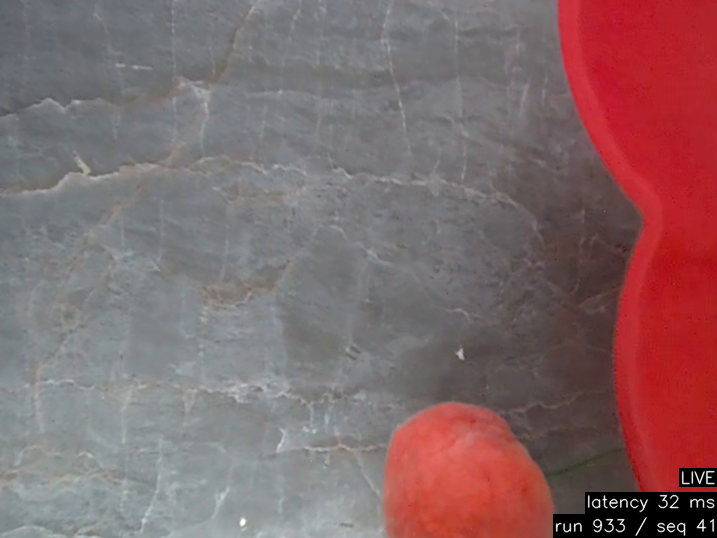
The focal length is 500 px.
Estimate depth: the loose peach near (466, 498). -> 3.6 inches
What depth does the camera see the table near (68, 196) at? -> 6.6 inches
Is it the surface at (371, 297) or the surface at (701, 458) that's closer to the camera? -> the surface at (701, 458)
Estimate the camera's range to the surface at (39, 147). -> 6.7 inches
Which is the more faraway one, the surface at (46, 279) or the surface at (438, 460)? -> the surface at (46, 279)
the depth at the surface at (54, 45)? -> 6.9 inches
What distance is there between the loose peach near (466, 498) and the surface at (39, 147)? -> 6.1 inches
